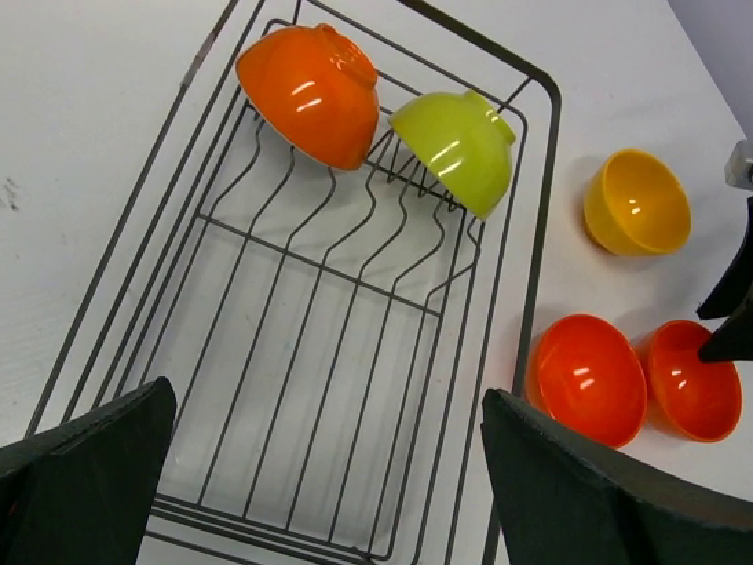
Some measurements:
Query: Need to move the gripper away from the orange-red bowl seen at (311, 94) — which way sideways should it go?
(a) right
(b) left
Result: (a)
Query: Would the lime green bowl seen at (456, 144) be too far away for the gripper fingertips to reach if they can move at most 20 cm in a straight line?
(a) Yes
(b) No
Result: (a)
